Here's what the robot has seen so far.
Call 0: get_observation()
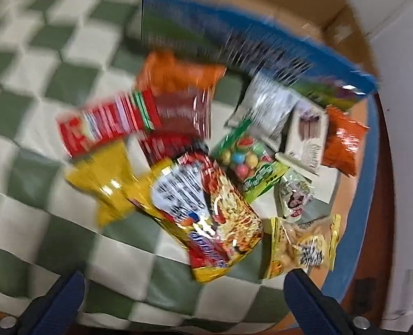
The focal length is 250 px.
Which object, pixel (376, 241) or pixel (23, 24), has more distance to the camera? Pixel (376, 241).
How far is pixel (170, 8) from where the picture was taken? About 9.3 in.
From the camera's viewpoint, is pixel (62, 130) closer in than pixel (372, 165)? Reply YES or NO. YES.
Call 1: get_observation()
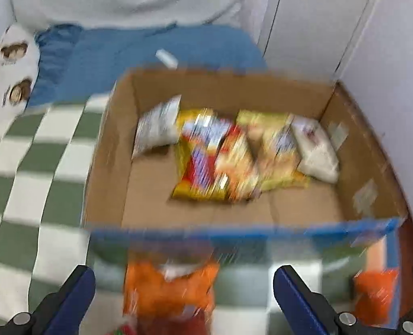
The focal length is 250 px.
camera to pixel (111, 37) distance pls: About 47.7 in.
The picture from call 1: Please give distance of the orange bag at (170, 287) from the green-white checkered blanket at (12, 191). About 10.9 in.
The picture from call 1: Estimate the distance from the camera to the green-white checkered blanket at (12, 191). About 11.4 in.
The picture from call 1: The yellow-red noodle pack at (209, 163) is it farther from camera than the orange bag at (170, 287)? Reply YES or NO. YES.
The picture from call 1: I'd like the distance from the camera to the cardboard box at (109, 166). About 10.2 in.
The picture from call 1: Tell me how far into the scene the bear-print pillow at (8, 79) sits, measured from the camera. About 33.0 in.
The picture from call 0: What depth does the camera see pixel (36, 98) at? About 10.1 in.
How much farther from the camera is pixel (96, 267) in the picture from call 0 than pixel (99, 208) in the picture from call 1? 2.2 in.
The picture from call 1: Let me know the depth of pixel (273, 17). About 60.1 in.
